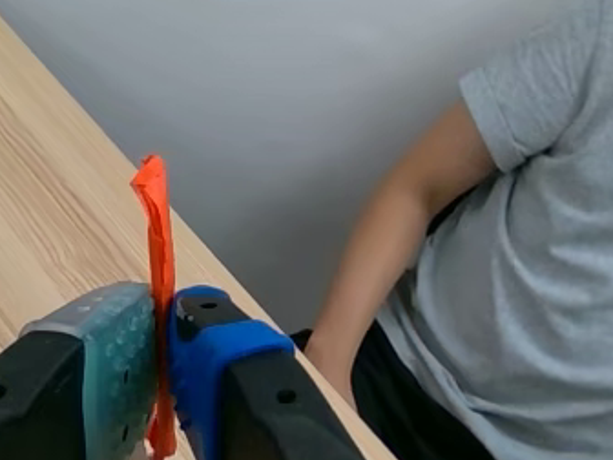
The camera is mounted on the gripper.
The spot at 442,256 sits 849 mm from the camera.
Comparing the spot at 223,183 with the spot at 374,459, the object at greater depth is the spot at 223,183.
The scene depth at the spot at 360,300 is 801 mm.
Between the spot at 84,234 and the spot at 409,223, the nearer to the camera turns out to be the spot at 84,234.
The estimated depth of the spot at 259,70 from the camera is 953 mm.
